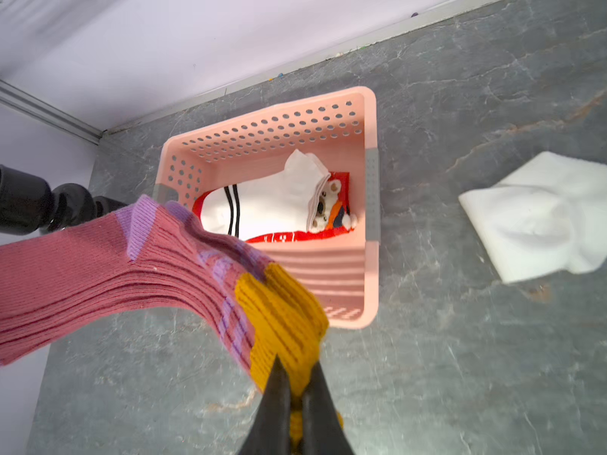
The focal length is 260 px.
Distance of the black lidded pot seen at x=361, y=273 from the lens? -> This photo doesn't show any black lidded pot.
Where in the image can you see a pink basket? -> x=265, y=126
